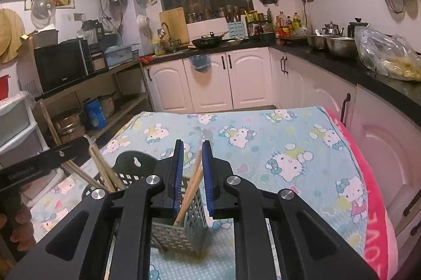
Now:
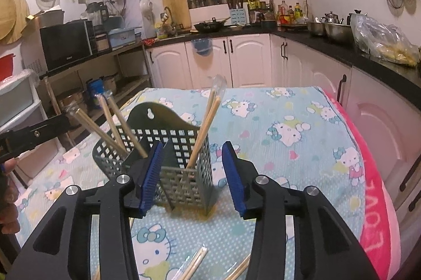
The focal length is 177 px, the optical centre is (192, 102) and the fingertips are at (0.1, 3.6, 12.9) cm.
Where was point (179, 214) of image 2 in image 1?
[172, 256]
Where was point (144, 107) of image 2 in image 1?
[130, 155]
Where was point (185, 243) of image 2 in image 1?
out of view
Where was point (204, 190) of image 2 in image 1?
[195, 234]
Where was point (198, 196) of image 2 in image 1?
[187, 241]
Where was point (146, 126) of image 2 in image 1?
[134, 173]
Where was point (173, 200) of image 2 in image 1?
[165, 244]
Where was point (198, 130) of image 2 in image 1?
[187, 180]
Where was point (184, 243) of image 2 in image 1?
out of view
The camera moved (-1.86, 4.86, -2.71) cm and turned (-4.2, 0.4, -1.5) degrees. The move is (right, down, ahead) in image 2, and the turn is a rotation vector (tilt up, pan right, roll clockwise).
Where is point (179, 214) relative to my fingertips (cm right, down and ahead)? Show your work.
Match in image 1: (172, 256)
Lens distortion: too large to triangulate
Depth by eye ~ 24.2 cm
Right of the camera ~ -2.0 cm
Down from the camera ~ 17.9 cm
From the fingertips = (right, down, depth) - fingertips = (-2.0, 17.9, 24.2) - (0.1, 3.6, 12.9) = (-2.1, 14.3, 11.3) cm
Would the fingertips close on that exact spot? no
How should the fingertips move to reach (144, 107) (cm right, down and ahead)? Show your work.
Match in image 1: (130, 155)
Lens distortion: too large to triangulate
Depth by eye ~ 26.5 cm
Right of the camera = (x - centre x) * depth / focal length = (144 - 192) * 26.5 / 177 = -7.2 cm
Down from the camera = (y - centre y) * depth / focal length = (107 - 102) * 26.5 / 177 = 0.7 cm
From the fingertips = (right, down, depth) - fingertips = (-7.2, 0.7, 26.5) - (0.1, 3.6, 12.9) = (-7.3, -2.9, 13.6) cm
Would the fingertips close on that exact spot? no
